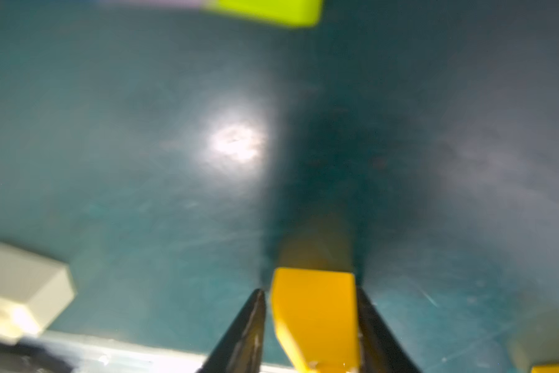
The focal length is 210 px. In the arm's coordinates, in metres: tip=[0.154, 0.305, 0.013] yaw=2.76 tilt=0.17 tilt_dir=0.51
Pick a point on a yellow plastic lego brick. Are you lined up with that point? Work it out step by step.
Yellow plastic lego brick: at (313, 297)
Spot straight below the gripper: (305, 291)
Offset right in the image: about 0.005 m
Offset up in the image: about 0.018 m (measured in the arm's xy plane; from this camera angle, the point appears below the landing spot)
Image right, in the arm's axes = (cos(yaw), sin(yaw)) = (cos(2.76), sin(2.76)) = (-0.928, 0.372)
Image up, in the arm's axes = (-sin(yaw), cos(yaw)) = (-0.372, -0.928)
Move = offset right * image right + offset up * image up = 0.005 * (-0.928, 0.372) + 0.018 * (-0.372, -0.928) = (-0.011, -0.015) m
New position = tip + move = (0.154, 0.305) + (-0.011, -0.015) = (0.143, 0.290) m
Length of the move = sqrt((-0.011)^2 + (-0.015)^2) = 0.019 m
Lined up (within 0.02 m)? 0.019 < 0.02, so yes
